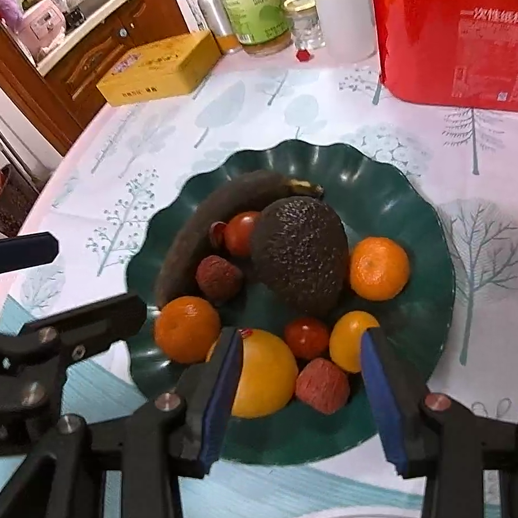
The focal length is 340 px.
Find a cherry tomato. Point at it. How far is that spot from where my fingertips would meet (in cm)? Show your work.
Where the fingertips would meet: at (303, 341), depth: about 12.9 cm
Cherry tomato: at (307, 335), depth: about 19.6 cm
Forward = object depth - fingertip depth = 19.6 - 12.9 = 6.7 cm
Right of the fingertips: about 0.3 cm
Down from the fingertips: about 1.5 cm
Straight-line distance = sqrt(forward^2 + right^2 + down^2) = sqrt(6.7^2 + 0.3^2 + 1.5^2) = 6.9 cm
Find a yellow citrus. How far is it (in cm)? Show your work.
Pixel: (348, 332)
Edge pixels: (339, 366), (362, 311)
Apparent size = sqrt((362 - 339)^2 + (366 - 311)^2) = 60 px
True size: about 3.4 cm
Distance = focal length * true size / apparent size = 340 * 3.4 / 60 = 19.3 cm
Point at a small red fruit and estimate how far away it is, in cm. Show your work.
Pixel: (238, 228)
Edge pixels: (234, 255), (244, 212)
Apparent size = sqrt((244 - 234)^2 + (255 - 212)^2) = 44 px
True size: about 3.1 cm
Distance = focal length * true size / apparent size = 340 * 3.1 / 44 = 24.0 cm
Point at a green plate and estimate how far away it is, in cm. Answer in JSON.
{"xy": [372, 196], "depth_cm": 24.7}
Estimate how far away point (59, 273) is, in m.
0.313
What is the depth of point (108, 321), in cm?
10.7
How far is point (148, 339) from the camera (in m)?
0.231
